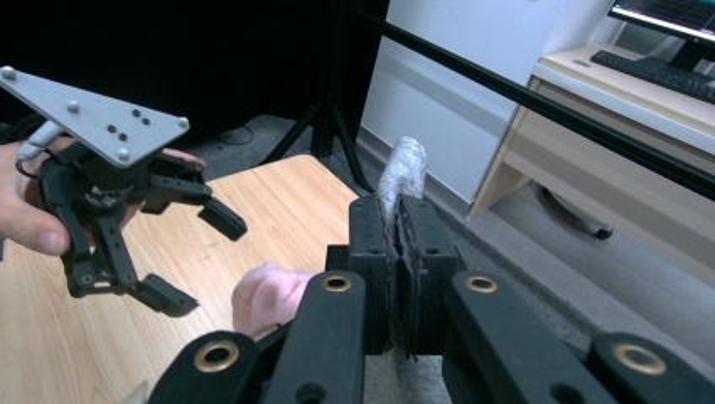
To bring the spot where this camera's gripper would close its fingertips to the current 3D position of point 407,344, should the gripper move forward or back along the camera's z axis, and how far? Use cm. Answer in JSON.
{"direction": "back", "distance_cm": 2.9}

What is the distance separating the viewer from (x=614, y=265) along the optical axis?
1.583m

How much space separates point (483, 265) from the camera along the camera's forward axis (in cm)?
146.1

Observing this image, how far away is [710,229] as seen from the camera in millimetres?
1062

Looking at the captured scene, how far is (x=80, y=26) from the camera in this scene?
1137 mm

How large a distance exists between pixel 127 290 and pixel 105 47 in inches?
52.86

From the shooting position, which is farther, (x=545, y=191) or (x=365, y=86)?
(x=545, y=191)

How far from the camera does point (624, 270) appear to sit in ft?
5.144

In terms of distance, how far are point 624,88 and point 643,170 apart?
0.263m

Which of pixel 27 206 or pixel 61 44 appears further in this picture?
pixel 61 44

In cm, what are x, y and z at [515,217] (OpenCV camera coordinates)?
(74.9, 7.7, 173.0)

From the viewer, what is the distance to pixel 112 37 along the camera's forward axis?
3.967ft

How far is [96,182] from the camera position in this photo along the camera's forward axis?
0.761 feet

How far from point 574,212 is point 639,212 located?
57.7cm

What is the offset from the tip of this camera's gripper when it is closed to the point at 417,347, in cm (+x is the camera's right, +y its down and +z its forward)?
(0.4, 2.5, -3.3)

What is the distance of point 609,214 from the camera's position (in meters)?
1.250

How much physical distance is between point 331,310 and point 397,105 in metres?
1.789

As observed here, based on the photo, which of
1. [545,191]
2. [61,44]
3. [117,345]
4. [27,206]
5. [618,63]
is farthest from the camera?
[545,191]

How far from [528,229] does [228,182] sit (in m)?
1.436

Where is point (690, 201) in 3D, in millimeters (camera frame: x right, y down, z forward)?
(985, -1, 1073)

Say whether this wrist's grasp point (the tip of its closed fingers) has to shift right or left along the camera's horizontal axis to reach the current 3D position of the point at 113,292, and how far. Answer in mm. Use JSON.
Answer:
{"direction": "left", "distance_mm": 157}

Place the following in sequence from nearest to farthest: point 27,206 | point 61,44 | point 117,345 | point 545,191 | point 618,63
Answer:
point 27,206 < point 117,345 < point 61,44 < point 618,63 < point 545,191

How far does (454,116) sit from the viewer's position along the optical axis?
155.2 cm

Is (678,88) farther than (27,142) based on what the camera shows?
Yes

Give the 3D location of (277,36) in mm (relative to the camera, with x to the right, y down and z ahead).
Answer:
(-350, -732, 1612)

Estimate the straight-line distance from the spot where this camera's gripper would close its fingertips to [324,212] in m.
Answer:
0.553

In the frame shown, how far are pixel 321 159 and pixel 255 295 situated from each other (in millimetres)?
1541
